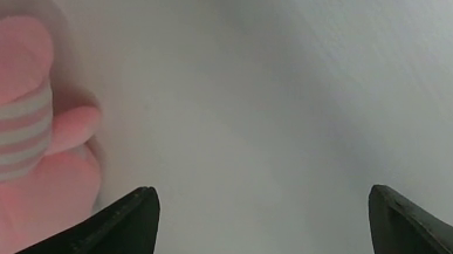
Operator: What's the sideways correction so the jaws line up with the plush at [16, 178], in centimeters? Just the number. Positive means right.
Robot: -16.1
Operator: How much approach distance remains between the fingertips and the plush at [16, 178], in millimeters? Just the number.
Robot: 89
